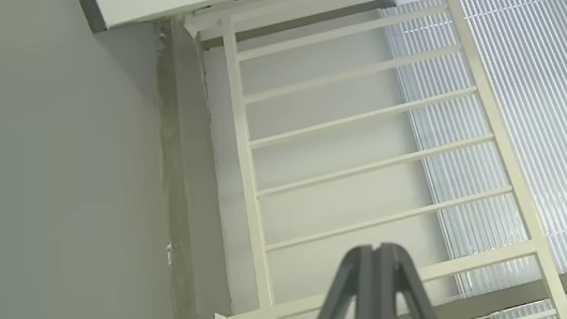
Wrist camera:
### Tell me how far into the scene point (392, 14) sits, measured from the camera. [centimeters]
165

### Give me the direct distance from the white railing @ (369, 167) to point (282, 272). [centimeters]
37

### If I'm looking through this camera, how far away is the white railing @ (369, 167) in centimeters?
145

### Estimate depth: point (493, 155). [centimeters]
137

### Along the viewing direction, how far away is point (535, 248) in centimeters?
119

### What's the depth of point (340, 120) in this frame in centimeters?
152

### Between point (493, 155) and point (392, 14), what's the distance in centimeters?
59

